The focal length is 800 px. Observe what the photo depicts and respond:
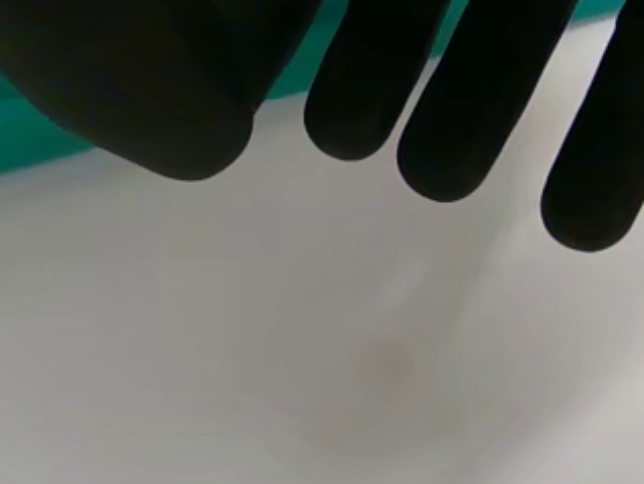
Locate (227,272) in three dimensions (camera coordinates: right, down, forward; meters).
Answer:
(-0.023, 0.008, 0.200)

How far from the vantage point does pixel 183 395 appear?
197 millimetres

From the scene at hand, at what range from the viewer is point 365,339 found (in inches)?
8.12

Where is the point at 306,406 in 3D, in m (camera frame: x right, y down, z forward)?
(-0.004, 0.041, 0.203)

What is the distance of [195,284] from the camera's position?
0.651 ft

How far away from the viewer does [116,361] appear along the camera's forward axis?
0.637 ft

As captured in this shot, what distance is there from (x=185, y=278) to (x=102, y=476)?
51 mm

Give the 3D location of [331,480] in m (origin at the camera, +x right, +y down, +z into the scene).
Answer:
(0.002, 0.061, 0.204)

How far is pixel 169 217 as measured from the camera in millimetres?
197

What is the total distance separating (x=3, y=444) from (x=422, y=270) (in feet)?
0.362

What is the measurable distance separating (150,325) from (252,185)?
42 millimetres

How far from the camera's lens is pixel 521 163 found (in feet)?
0.705

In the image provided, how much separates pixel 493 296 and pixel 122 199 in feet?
0.325

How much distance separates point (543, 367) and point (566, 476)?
0.031 m

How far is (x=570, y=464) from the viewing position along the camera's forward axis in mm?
217

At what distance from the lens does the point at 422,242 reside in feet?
0.688

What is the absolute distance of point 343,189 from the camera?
206 millimetres
